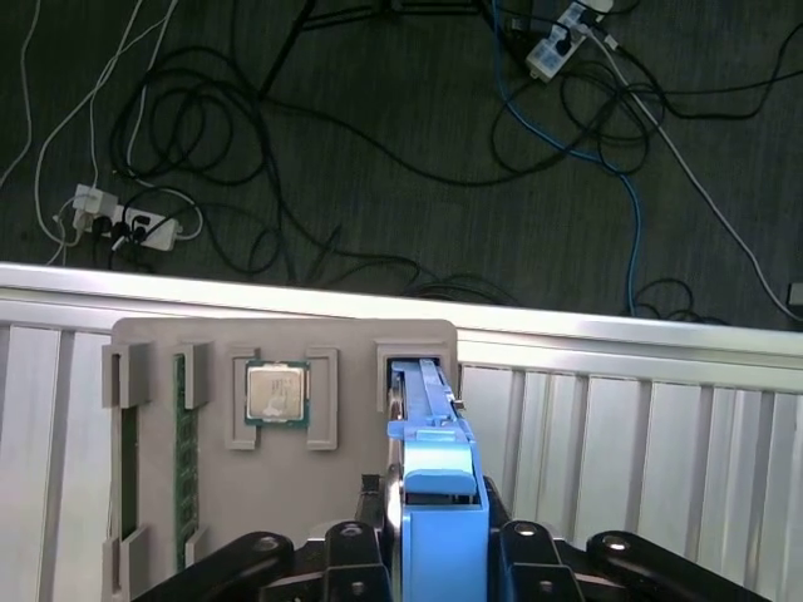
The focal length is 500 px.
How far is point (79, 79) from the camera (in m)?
1.120
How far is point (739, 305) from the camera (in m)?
1.105
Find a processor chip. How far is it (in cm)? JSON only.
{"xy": [274, 383], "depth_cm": 28.2}
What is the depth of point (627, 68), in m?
1.082
